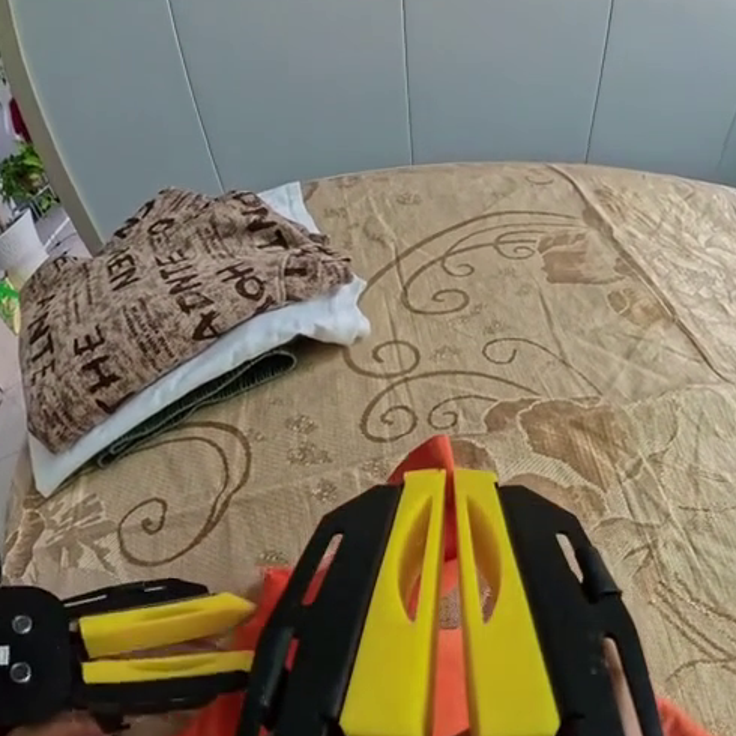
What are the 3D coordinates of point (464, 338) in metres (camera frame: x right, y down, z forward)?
(0.108, -0.036, 0.473)

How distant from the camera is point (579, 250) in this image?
0.566m

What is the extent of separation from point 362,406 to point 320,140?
1.249 m

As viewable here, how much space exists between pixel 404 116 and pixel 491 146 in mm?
316

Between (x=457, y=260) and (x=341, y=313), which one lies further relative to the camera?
(x=457, y=260)

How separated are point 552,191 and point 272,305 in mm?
523

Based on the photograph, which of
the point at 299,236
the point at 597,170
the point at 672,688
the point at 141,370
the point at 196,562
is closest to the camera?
the point at 672,688

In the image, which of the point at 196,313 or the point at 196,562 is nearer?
the point at 196,562

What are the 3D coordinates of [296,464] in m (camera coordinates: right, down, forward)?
(-0.070, 0.089, 0.396)

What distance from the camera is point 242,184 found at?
1445 millimetres

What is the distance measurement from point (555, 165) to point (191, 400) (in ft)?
2.438

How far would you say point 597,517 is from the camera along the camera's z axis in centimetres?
29.9

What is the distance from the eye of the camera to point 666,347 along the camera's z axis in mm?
417

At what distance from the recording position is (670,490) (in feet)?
0.980

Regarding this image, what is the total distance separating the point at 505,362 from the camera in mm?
438

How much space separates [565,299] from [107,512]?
0.591 m

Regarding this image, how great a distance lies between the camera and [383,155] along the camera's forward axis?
1409 mm

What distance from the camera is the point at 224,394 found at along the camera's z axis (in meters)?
0.475

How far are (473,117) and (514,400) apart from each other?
129.0 cm

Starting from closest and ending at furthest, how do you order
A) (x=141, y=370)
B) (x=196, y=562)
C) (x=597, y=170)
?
(x=196, y=562)
(x=141, y=370)
(x=597, y=170)

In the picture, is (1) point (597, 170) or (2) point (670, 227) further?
(1) point (597, 170)

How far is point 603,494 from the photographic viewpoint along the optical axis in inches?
12.26

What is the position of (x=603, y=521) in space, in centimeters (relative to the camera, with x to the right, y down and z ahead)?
(19.7, 12.2, 29.5)
